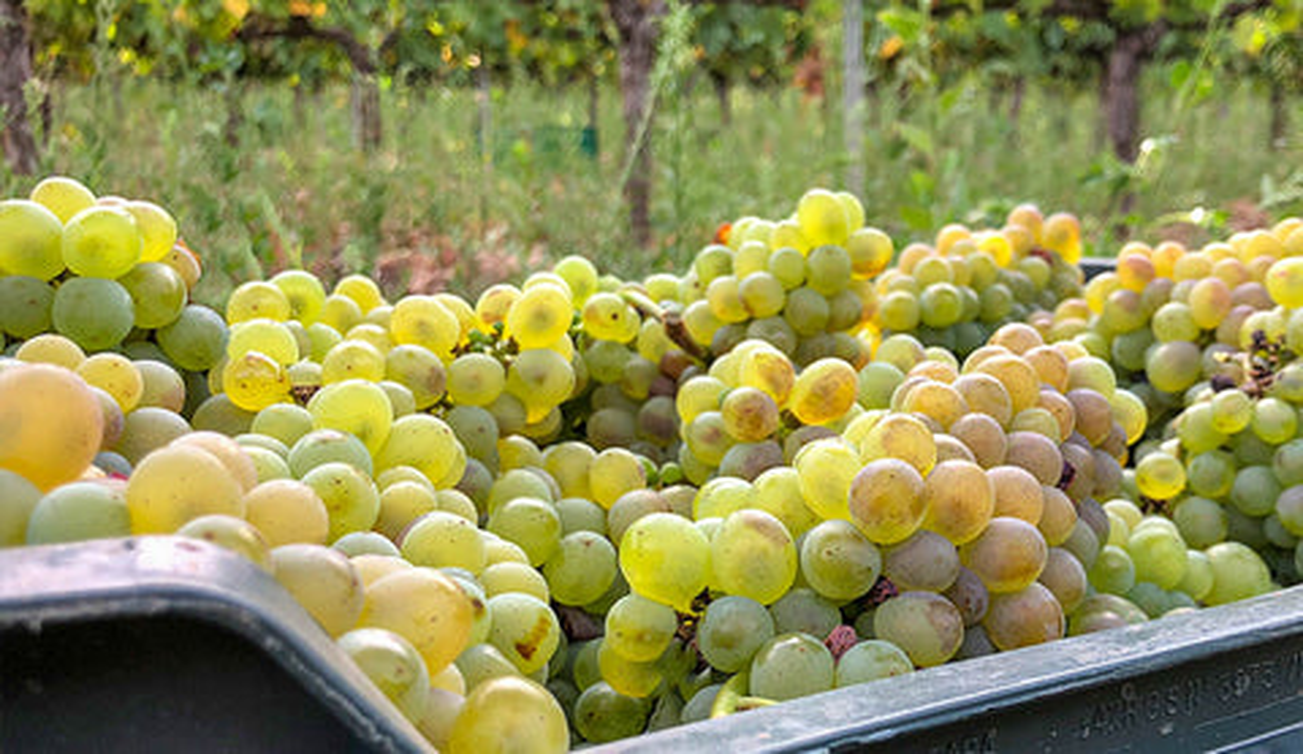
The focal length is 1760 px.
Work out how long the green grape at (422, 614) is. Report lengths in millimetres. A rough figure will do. Around 16 millimetres
